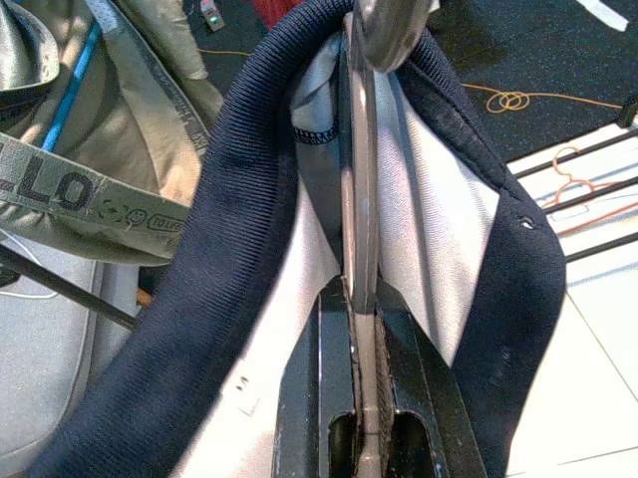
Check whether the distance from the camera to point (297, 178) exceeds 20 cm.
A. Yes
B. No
B. No
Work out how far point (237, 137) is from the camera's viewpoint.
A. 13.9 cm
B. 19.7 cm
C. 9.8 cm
C. 9.8 cm
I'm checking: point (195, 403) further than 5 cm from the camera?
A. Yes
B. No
A. Yes
